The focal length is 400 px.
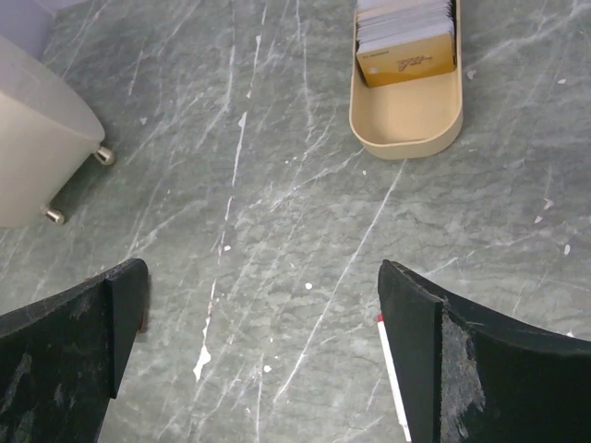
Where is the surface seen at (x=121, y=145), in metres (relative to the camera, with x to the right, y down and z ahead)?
(-0.263, -0.115, 0.590)

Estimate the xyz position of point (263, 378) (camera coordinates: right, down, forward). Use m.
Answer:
(-0.033, 0.162, 0.411)

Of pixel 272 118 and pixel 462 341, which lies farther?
pixel 272 118

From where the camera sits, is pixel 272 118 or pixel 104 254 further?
pixel 104 254

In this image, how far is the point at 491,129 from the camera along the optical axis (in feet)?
1.254

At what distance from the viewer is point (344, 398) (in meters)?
0.375

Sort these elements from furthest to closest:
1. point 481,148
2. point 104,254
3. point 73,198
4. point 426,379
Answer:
1. point 73,198
2. point 104,254
3. point 481,148
4. point 426,379

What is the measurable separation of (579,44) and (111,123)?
0.598 meters

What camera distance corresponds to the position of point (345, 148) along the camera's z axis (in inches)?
17.28

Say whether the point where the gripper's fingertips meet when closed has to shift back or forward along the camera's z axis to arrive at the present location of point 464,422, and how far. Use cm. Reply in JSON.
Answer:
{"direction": "back", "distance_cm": 6.5}

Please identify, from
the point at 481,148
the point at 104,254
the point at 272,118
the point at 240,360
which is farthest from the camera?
the point at 104,254

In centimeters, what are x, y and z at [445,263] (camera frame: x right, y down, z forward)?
(13.5, 3.8, 36.9)

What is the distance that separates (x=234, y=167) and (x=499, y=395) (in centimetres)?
44.8

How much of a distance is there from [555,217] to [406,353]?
29.5cm

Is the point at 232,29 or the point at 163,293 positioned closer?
the point at 163,293

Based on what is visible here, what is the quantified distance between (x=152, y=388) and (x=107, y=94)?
0.461 metres

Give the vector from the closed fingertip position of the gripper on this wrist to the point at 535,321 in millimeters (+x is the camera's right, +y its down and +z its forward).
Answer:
(206, 63, 183)

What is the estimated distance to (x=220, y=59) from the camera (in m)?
0.551

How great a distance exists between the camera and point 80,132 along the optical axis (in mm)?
502

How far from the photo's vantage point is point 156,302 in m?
0.490

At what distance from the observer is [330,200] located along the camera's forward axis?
0.431 meters

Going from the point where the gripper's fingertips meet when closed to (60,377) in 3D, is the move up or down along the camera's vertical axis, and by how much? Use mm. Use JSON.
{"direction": "down", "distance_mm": 18}

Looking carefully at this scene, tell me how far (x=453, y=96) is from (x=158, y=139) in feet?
1.268

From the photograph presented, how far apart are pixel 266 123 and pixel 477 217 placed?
263 mm

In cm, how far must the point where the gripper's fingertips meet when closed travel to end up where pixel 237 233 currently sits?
32.4

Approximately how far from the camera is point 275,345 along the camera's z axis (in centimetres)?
41.4

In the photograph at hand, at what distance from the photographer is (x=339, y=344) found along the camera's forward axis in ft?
1.275
